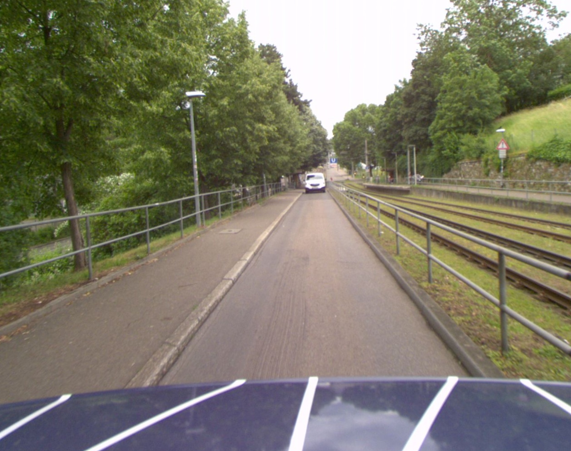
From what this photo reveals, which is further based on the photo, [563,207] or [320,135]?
[320,135]

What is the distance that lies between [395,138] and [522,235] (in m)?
57.5

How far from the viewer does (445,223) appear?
49.7ft

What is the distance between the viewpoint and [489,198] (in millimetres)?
22326

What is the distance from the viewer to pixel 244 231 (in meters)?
12.3

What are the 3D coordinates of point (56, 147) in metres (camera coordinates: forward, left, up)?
(7.52, 4.02, 1.41)

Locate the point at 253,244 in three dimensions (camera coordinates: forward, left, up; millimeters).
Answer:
(10112, 706, -400)

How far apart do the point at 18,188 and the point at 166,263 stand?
2753mm

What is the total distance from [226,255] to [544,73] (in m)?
47.7

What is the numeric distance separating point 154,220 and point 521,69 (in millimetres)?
39882

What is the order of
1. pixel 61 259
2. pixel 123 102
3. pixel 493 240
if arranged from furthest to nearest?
pixel 61 259, pixel 493 240, pixel 123 102

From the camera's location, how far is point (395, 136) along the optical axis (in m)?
58.2

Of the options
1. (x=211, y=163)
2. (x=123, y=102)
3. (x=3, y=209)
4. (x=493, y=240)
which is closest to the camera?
(x=3, y=209)

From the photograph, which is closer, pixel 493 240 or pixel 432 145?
pixel 493 240

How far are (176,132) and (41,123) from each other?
36.5ft

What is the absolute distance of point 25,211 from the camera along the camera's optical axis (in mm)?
5927

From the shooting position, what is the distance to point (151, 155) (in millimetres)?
13155

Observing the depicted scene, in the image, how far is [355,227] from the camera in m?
11.1

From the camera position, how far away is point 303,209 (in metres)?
19.9

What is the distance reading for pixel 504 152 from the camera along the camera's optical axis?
26.0 metres

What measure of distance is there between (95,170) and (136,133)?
4.27 meters

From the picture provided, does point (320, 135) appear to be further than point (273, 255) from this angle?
Yes

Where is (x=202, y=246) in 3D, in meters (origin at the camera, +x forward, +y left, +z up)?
(9.87, 1.87, -0.44)
